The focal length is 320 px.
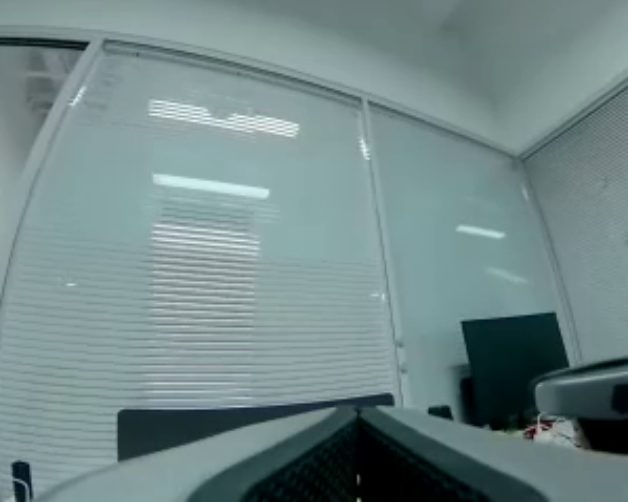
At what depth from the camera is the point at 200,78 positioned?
123.4 cm

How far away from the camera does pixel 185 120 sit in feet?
3.710

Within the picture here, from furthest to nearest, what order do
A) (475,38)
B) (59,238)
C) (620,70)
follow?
1. (475,38)
2. (620,70)
3. (59,238)

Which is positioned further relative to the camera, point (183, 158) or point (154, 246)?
point (183, 158)

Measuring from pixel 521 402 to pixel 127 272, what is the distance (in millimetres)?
1417

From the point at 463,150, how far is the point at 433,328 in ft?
3.798

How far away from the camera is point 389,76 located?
5.663ft

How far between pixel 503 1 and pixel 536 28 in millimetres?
530

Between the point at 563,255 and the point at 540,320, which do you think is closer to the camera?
the point at 540,320

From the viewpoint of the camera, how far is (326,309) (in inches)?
41.06

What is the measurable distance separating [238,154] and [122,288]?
0.614 meters

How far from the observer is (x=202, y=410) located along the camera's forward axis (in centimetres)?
77.5

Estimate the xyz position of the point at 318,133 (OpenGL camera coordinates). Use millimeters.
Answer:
(12, 513, -1337)

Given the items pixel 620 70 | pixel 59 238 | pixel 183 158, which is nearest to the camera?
pixel 59 238

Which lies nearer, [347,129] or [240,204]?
[240,204]

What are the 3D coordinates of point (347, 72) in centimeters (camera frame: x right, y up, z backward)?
(16.4, 97.3, -158.6)

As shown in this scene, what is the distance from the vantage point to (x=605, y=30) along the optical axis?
1.256 metres

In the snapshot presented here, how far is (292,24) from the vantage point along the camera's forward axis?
159.0 cm

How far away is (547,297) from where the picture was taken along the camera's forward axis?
5.007 ft

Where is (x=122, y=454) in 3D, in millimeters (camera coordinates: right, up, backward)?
(-494, -505, -667)

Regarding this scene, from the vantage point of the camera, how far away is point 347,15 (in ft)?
6.045

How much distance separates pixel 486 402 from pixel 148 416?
3.413 feet

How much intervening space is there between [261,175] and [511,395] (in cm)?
123.8
